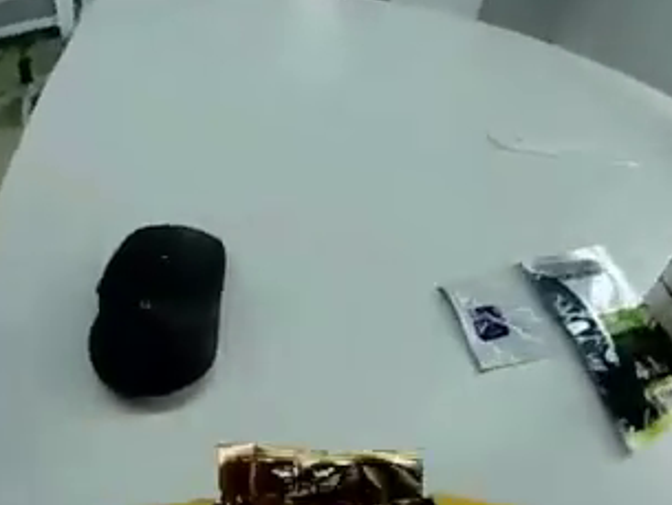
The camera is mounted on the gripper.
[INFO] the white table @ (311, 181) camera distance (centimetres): 35
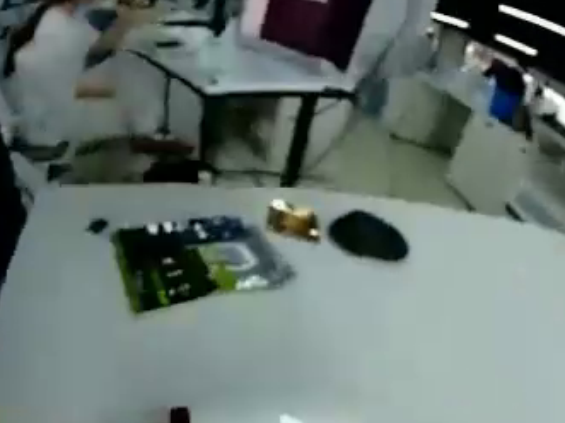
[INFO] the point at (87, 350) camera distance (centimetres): 23
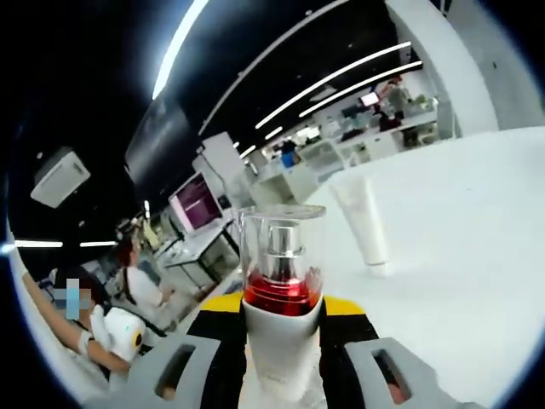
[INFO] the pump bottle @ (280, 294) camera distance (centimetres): 8
